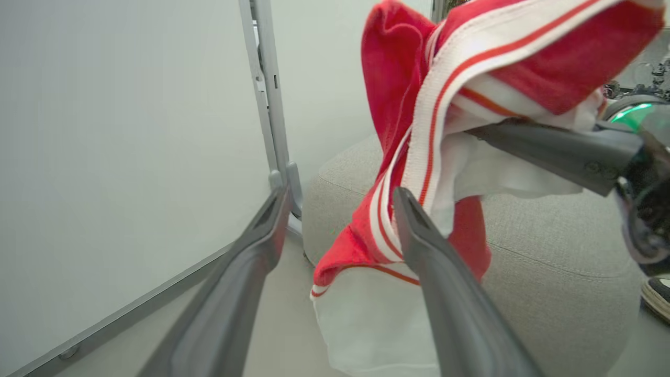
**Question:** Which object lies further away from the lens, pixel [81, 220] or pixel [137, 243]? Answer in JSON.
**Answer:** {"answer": "pixel [137, 243]"}

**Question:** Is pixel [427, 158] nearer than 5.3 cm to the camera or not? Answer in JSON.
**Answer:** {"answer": false}

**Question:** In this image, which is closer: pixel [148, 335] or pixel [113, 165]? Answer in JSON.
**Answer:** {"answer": "pixel [113, 165]"}

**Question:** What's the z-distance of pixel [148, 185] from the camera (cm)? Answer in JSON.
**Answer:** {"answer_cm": 52.4}

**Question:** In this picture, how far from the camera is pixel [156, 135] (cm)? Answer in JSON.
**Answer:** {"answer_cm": 51.1}

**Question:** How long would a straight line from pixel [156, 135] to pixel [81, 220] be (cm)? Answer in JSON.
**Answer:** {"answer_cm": 20.6}

